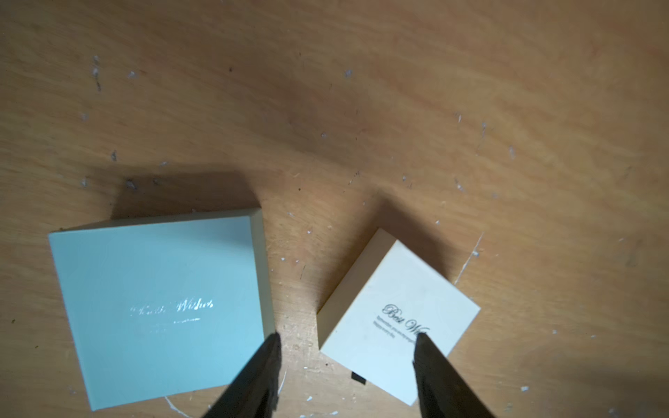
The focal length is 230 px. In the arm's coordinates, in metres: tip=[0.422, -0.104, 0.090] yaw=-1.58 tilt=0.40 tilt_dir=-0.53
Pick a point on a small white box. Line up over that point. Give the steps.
Small white box: at (393, 299)
Where the gripper would land: (315, 268)
Offset right in the picture ≈ 0.045 m
Offset up in the picture ≈ -0.010 m
Picture right, in the arm's axes = (cos(yaw), sin(yaw)) = (cos(-1.58), sin(-1.58)) = (-0.009, -1.000)
Picture up, in the arm's axes = (-sin(yaw), cos(yaw)) = (1.000, -0.009)
Move = offset right × picture right + offset up × picture up = 0.045 × (-0.009, -1.000) + (-0.010) × (1.000, -0.009) = (-0.010, -0.045) m
New position = tip + move = (0.422, -0.104) + (-0.010, -0.045) = (0.412, -0.149) m
Distance to move = √((-0.010)² + (-0.045)²) = 0.046 m
Already lined up (within 0.02 m)? 0.046 ≥ 0.02, so no
